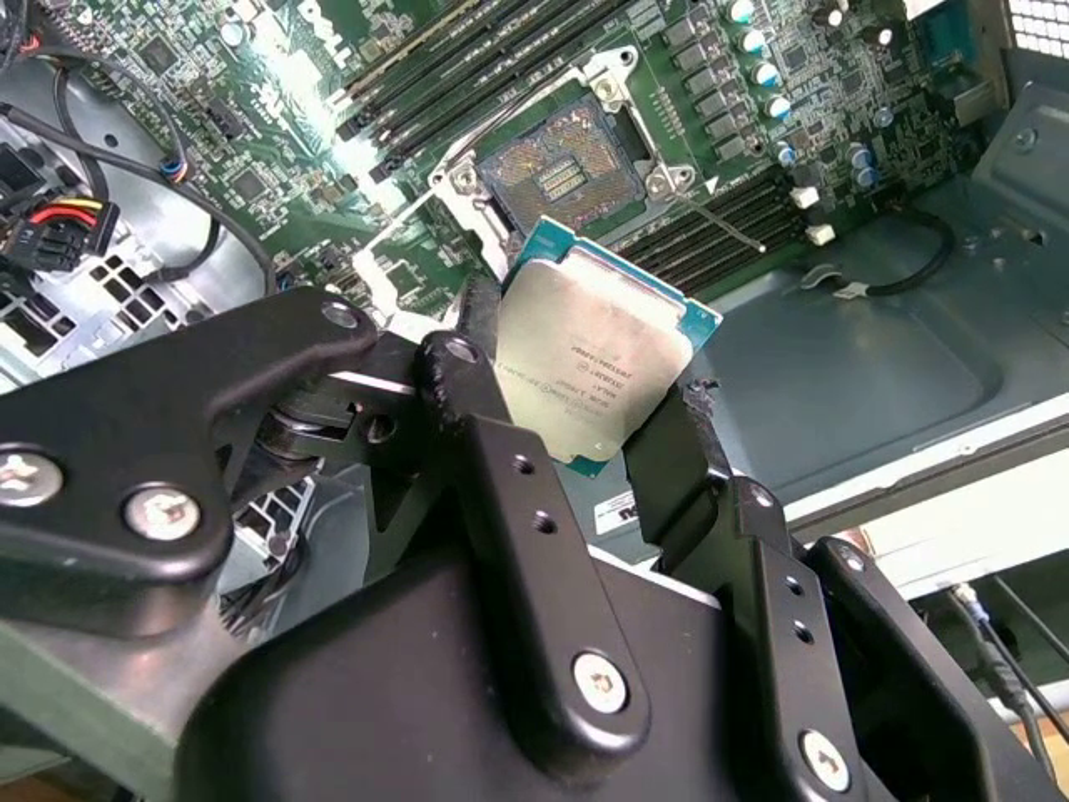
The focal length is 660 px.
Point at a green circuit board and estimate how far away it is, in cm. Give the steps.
Location: (321, 109)
Opposite edges: (191, 150), (974, 150)
Span in the image = 974 - 191 = 783 px
Physical span ~ 34.2 cm
Depth = focal length * physical span / span in the image = 660 * 34.2 / 783 = 28.8 cm
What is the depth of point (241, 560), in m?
0.324
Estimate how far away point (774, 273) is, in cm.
31.7
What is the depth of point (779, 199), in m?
0.294
